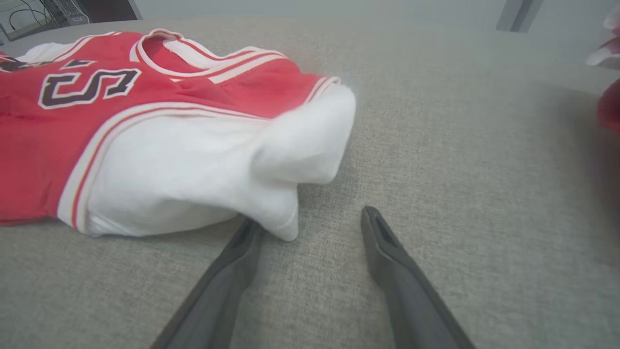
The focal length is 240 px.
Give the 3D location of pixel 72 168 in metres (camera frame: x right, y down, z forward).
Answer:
(-0.100, -0.011, 0.098)

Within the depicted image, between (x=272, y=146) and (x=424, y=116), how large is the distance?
0.366ft

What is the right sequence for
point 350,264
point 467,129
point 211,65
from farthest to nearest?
point 211,65
point 467,129
point 350,264

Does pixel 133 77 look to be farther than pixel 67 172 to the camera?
Yes

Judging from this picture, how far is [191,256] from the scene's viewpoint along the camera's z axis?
10.0 centimetres

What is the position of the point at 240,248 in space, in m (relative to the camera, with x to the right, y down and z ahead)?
(-0.023, 0.018, 0.081)

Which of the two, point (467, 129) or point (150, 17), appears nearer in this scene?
point (467, 129)

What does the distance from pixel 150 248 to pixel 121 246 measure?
1.5 cm

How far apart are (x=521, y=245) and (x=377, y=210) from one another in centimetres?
5.8

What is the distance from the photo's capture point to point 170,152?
7.6 centimetres

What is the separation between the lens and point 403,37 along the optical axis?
0.22m

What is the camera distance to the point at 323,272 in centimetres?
9.1

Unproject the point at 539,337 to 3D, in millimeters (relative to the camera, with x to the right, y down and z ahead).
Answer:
(75, 47, 74)

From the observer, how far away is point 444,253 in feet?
0.30

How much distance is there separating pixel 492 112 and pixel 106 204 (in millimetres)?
200

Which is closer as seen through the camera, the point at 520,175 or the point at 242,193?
the point at 242,193

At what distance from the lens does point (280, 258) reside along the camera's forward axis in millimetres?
96

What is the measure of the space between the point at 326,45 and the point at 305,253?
0.655 ft

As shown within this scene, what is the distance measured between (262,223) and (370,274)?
4.4 cm

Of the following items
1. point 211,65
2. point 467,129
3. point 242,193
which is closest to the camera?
point 242,193

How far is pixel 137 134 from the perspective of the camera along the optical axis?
8.5 centimetres

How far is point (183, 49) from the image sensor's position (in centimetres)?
20.7

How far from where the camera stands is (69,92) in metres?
0.15
